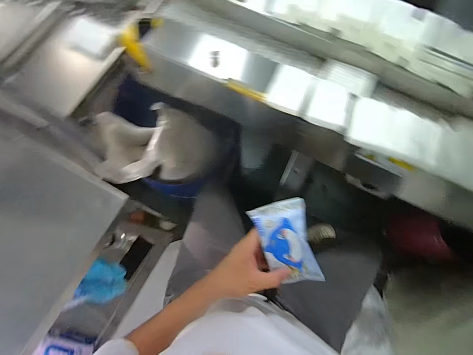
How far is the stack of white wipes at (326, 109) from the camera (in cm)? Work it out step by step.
Opposite edges: (336, 83), (322, 126)
True size ~ 9.2 cm
Apparent size = sqrt((336 - 322)**2 + (126 - 83)**2) = 45 px
Focal length ~ 250 px
Depth = focal length * true size / apparent size = 250 * 9.2 / 45 = 51.1 cm
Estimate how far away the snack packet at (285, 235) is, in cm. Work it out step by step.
Opposite edges: (273, 201), (295, 282)
True size ~ 13.3 cm
Apparent size = sqrt((295 - 273)**2 + (282 - 201)**2) = 84 px
Depth = focal length * true size / apparent size = 250 * 13.3 / 84 = 39.6 cm
